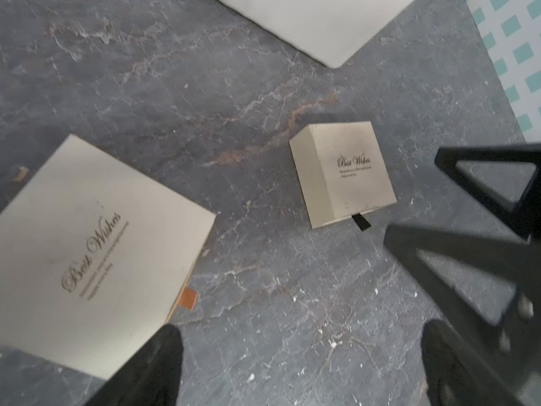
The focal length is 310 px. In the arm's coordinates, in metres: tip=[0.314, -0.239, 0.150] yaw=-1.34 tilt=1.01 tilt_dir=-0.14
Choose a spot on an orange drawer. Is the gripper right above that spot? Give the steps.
Orange drawer: pixel (67, 252)
Spot straight below the gripper: (192, 332)
Error right in the picture ≈ -0.075 m
Error up in the picture ≈ 0.035 m
Picture right, in the arm's axes = (cos(yaw), sin(yaw)) = (cos(-1.34), sin(-1.34)) = (0.229, -0.973)
Picture up, in the arm's axes = (-sin(yaw), cos(yaw)) = (0.973, 0.229)
Move = error right × picture right + error up × picture up = -0.075 × (0.229, -0.973) + 0.035 × (0.973, 0.229) = (0.017, 0.081) m
Goal = tip + move = (0.314, -0.239) + (0.017, 0.081) = (0.331, -0.158) m
Distance to move = √(0.017² + 0.081²) = 0.083 m
Lined up (within 0.02 m)? 0.083 ≥ 0.02, so no
